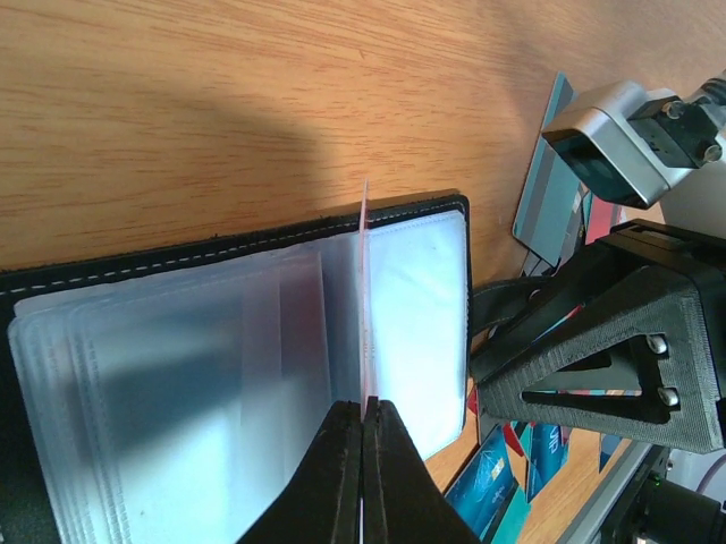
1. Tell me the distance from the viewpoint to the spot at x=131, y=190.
Close to 9.3 centimetres.
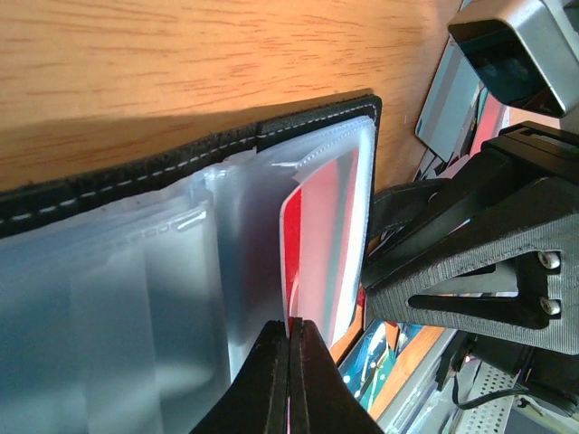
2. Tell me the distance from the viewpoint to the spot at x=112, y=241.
Close to 6.3 centimetres.
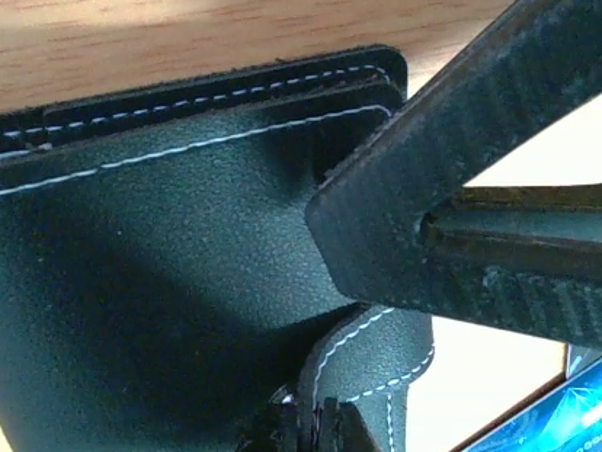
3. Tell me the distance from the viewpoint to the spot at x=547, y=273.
Close to 6.3 centimetres.
